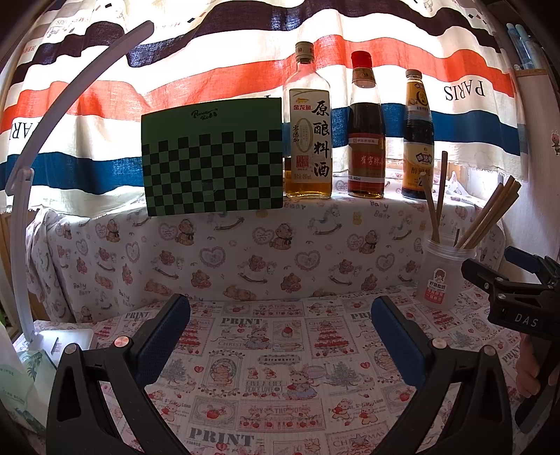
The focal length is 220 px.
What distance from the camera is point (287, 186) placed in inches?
12.09

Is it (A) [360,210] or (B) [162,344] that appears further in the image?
(A) [360,210]

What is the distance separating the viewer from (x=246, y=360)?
201 mm

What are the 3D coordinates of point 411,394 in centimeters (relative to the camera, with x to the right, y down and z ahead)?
(12.7, 15.4, 13.3)

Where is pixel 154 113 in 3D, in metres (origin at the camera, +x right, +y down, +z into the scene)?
(-0.149, -0.144, 0.197)

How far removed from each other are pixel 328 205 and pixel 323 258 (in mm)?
76

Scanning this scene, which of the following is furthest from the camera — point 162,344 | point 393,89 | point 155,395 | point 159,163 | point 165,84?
point 393,89

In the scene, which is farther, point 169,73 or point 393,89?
point 393,89

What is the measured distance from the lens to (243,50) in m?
0.26

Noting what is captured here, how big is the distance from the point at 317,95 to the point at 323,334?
31.9 centimetres

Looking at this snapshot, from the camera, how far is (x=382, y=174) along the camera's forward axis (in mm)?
302

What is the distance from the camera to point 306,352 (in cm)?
21.2

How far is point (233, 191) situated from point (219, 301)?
0.562 feet

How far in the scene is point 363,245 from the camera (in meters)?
0.30

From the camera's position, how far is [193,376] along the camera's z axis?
0.565 ft

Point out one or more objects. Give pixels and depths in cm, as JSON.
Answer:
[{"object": "green checkered box", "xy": [214, 158], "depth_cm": 22.4}]

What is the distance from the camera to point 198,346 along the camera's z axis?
217 millimetres

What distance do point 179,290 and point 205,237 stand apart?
0.331 feet
